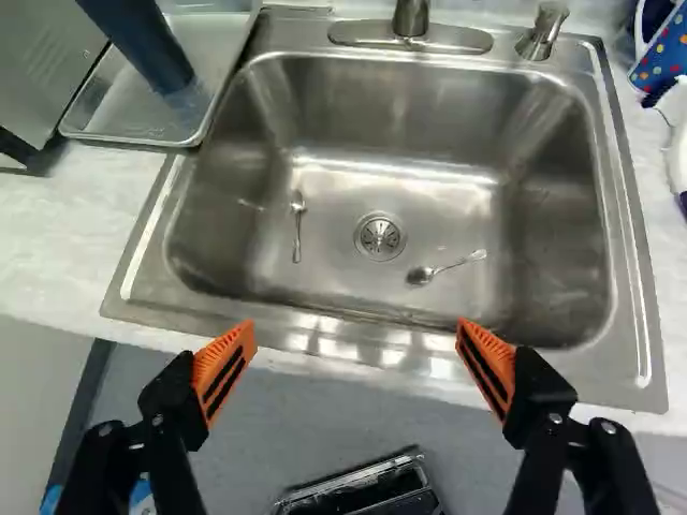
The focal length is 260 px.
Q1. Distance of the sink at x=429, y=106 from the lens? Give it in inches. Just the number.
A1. 18.0

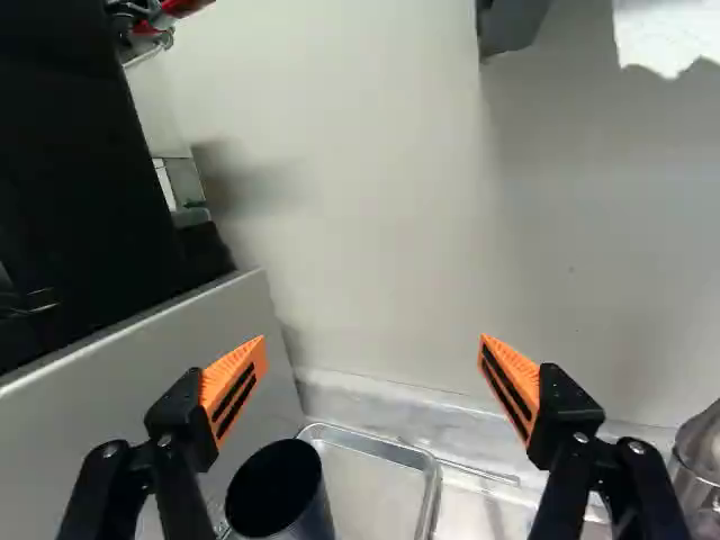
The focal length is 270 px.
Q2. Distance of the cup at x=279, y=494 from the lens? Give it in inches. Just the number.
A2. 11.6

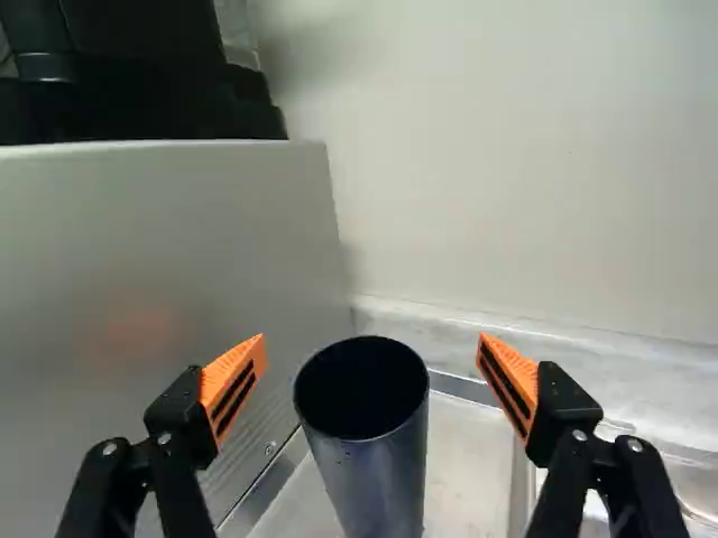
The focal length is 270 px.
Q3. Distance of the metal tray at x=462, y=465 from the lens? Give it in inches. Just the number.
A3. 11.0

